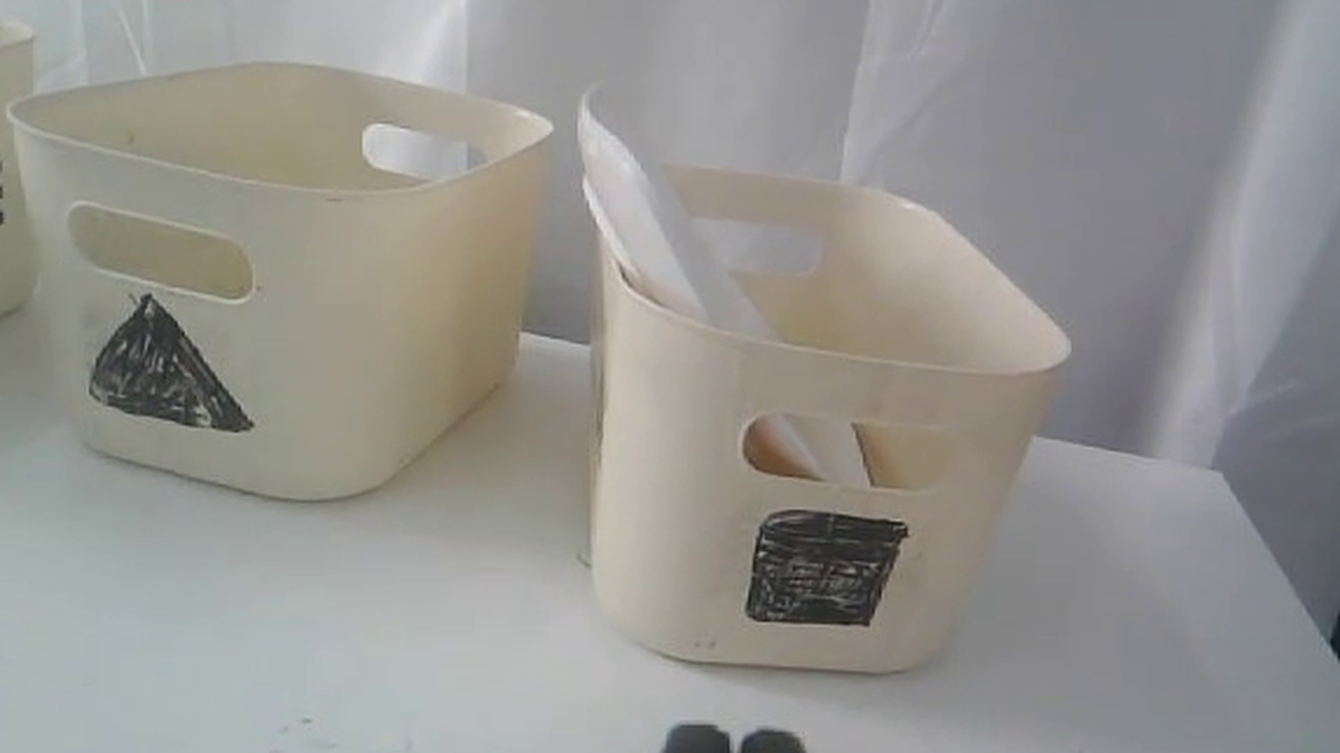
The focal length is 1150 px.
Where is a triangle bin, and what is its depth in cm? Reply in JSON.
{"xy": [279, 274], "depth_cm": 45.6}
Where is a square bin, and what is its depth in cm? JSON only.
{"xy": [807, 429], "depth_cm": 43.5}
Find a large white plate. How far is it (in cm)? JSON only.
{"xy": [653, 204], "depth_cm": 38.4}
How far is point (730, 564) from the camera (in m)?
0.44
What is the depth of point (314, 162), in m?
0.68
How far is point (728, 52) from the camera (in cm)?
70.9
